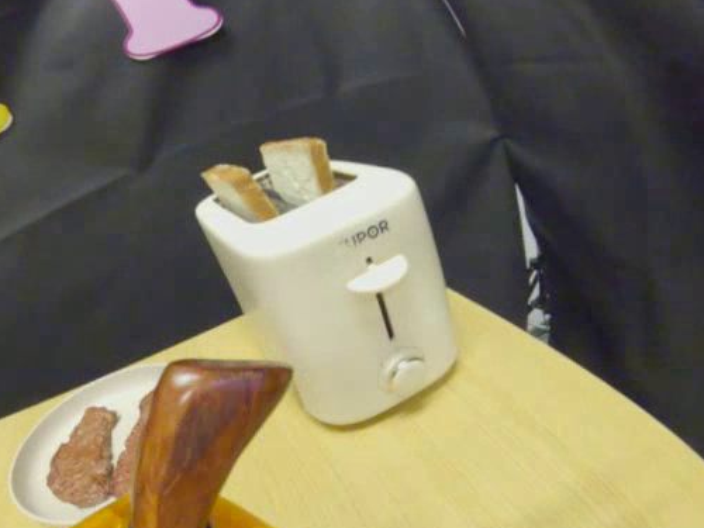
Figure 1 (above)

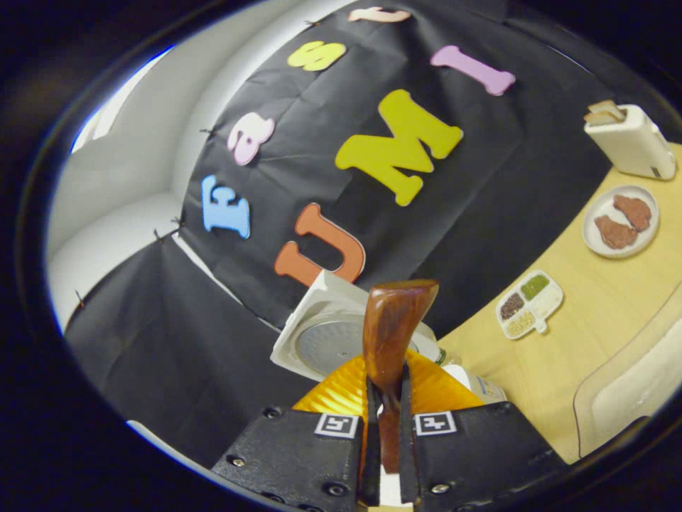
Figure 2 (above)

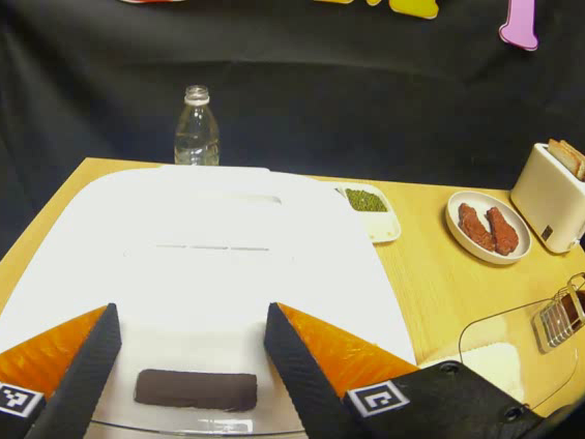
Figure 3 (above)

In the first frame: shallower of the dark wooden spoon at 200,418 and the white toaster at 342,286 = the dark wooden spoon
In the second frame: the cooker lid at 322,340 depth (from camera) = 29.5 cm
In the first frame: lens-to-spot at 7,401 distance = 56.6 cm
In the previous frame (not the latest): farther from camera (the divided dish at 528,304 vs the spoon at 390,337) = the divided dish
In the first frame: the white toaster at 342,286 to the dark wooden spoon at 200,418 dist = 17.3 cm
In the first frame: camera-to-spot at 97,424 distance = 33.4 cm
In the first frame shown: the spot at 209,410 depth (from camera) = 8.0 cm
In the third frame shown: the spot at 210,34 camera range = 51.0 cm
